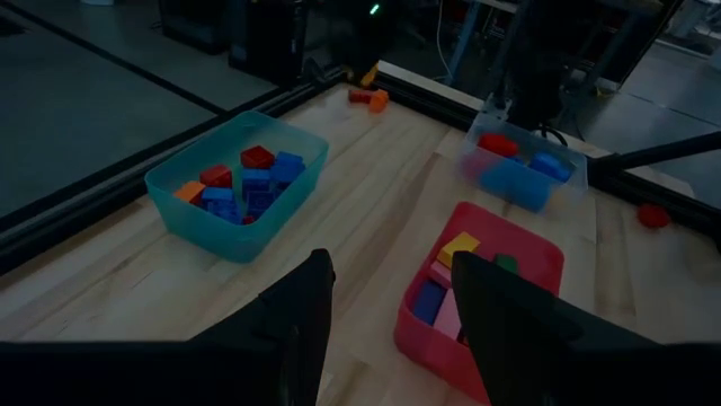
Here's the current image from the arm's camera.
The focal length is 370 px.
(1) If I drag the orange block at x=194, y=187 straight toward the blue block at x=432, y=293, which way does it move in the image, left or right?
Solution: right
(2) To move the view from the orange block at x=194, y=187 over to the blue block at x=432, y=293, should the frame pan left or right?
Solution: right
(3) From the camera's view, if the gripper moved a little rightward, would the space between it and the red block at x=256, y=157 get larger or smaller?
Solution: larger
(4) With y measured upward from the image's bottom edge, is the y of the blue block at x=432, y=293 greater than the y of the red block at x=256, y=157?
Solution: no
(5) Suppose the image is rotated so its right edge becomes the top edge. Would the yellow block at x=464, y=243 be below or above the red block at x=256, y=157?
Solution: above
